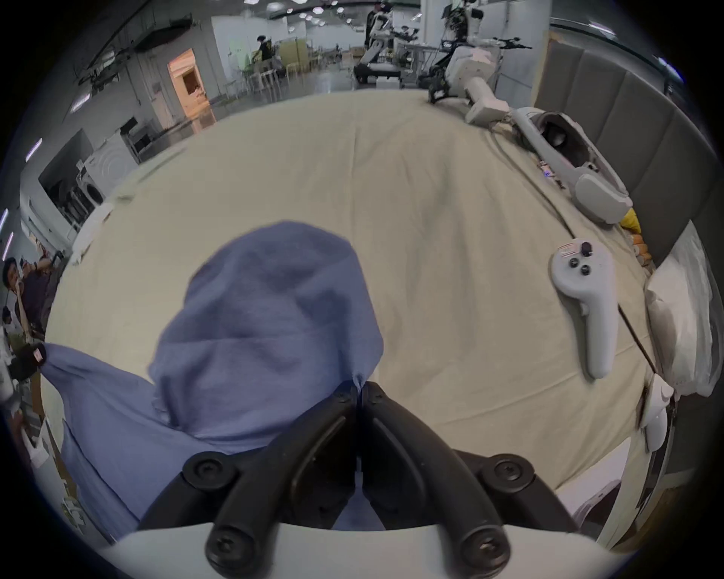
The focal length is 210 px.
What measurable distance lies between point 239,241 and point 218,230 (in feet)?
0.158

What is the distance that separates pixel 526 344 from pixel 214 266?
0.264 m

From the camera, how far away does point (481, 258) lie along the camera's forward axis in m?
0.158

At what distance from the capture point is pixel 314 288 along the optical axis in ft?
0.470

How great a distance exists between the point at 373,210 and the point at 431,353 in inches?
5.12

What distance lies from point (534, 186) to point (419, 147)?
0.170 metres

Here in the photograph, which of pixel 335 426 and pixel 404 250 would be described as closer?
pixel 335 426

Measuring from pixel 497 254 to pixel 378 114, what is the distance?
1.148 ft

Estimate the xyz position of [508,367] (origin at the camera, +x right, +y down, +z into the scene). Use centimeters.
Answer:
(10.1, 5.4, 11.9)

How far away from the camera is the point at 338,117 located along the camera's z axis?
1.039ft

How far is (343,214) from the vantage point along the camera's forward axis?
18.5cm

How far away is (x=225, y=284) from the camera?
14.7cm

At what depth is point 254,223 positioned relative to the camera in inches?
7.40

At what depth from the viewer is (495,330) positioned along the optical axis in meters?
0.132

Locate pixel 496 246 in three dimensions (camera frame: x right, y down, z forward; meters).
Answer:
(0.119, -0.038, 0.163)

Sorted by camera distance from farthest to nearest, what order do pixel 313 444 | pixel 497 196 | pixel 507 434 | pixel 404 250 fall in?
pixel 497 196 > pixel 404 250 > pixel 507 434 > pixel 313 444

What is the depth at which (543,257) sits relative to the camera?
15.7cm

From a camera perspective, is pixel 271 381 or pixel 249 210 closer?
pixel 271 381

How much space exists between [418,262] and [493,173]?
0.191 meters

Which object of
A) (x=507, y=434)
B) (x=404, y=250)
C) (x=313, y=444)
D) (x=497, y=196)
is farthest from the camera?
(x=497, y=196)

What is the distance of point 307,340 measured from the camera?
0.131m

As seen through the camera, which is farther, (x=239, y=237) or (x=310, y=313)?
(x=239, y=237)

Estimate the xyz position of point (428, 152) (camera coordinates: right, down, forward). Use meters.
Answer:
(0.087, -0.181, 0.236)
